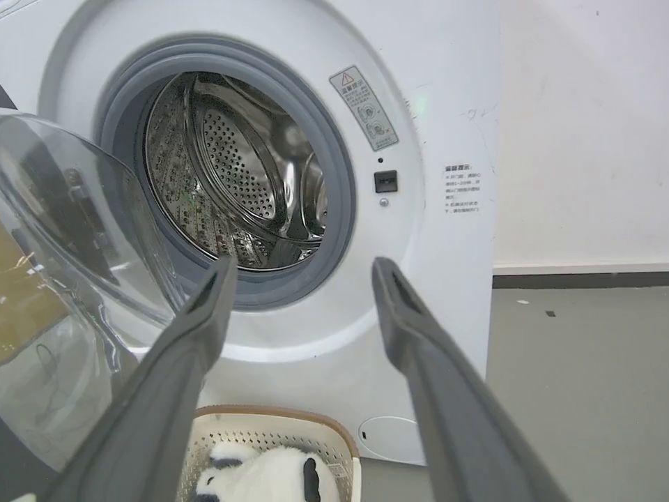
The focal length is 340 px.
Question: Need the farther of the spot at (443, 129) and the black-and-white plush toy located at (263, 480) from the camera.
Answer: The black-and-white plush toy located at (263, 480)

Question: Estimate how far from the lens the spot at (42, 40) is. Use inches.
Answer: 13 in

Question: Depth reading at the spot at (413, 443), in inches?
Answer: 20 in

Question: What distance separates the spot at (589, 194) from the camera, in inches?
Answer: 31 in

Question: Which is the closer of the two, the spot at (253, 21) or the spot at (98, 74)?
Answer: The spot at (253, 21)

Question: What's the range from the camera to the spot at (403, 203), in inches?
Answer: 14 in

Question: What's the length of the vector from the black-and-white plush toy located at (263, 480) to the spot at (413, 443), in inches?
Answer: 9 in

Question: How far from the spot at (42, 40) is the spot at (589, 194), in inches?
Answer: 39 in

